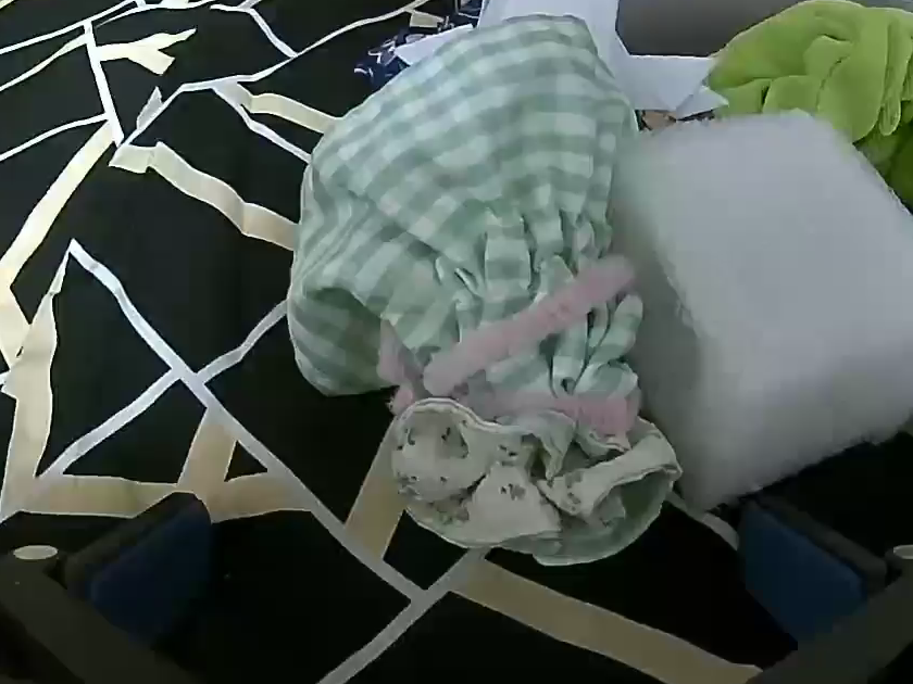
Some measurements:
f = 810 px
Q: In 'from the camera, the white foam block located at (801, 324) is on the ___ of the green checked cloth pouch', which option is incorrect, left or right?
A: Left
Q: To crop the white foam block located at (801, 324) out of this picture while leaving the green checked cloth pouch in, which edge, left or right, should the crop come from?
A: Right
